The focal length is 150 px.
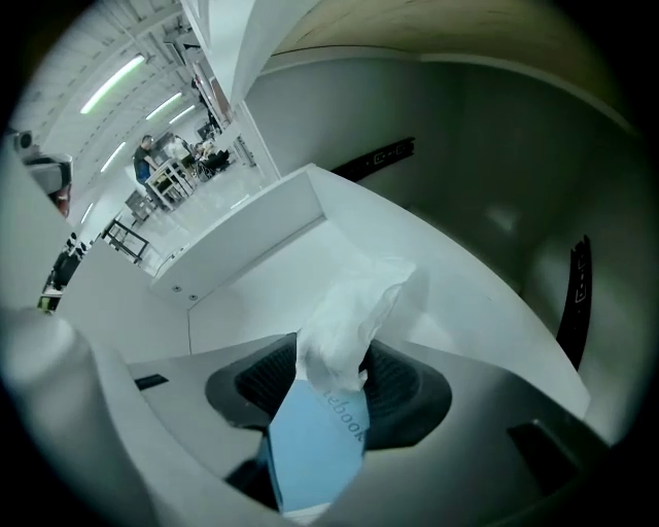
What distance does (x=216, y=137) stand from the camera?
2.965 feet

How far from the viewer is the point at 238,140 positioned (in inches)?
41.05

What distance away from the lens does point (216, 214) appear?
1159mm

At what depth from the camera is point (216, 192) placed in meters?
1.530

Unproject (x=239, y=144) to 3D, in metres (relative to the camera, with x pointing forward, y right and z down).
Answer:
(1.161, -0.903, -1.121)

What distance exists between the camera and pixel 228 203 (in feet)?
4.013

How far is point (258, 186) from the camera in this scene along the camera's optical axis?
4.014 feet

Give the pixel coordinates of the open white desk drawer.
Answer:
(258,232)

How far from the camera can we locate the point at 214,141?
918 mm

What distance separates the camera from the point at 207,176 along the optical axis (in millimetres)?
2104

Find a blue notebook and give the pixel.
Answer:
(314, 444)
